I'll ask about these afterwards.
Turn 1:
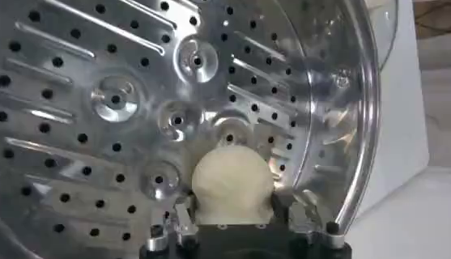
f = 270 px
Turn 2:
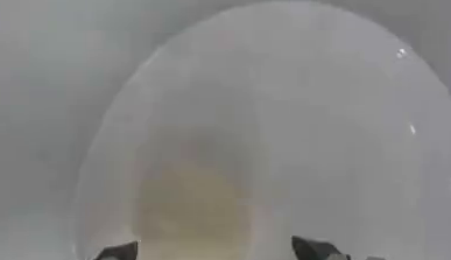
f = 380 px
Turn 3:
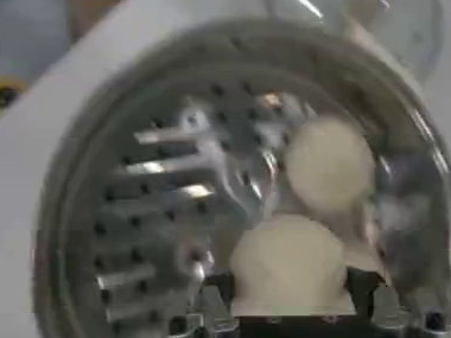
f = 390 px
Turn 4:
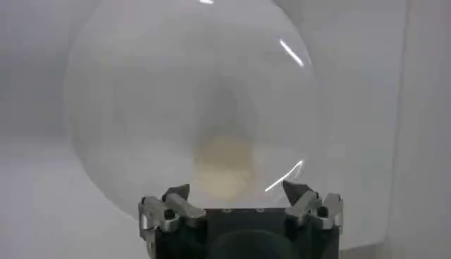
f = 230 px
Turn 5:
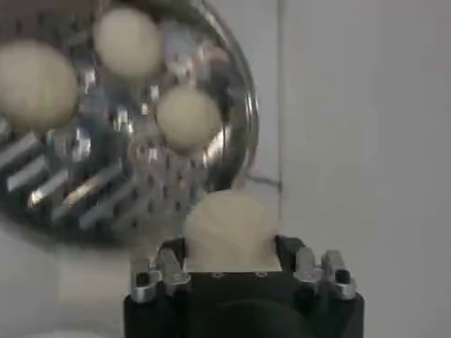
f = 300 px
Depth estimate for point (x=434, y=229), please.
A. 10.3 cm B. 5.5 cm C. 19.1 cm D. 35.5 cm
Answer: D
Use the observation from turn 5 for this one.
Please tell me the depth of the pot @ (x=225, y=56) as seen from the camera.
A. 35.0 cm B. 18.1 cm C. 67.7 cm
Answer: A
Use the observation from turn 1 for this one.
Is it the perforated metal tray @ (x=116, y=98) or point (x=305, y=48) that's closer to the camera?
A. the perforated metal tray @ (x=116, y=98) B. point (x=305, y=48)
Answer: A
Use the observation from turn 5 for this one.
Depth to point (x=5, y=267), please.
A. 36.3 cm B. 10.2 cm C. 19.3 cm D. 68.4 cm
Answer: A
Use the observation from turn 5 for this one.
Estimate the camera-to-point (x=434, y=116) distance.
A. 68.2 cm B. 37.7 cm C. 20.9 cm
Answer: B
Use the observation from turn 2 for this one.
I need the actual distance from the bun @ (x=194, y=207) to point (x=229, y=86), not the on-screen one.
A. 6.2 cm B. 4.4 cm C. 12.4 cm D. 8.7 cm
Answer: D
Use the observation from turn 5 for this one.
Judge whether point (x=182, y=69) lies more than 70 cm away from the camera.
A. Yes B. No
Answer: B
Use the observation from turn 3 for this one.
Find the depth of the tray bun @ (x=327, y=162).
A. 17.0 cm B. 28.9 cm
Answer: B
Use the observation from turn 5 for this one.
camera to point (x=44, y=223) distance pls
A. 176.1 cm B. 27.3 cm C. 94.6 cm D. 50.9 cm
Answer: B
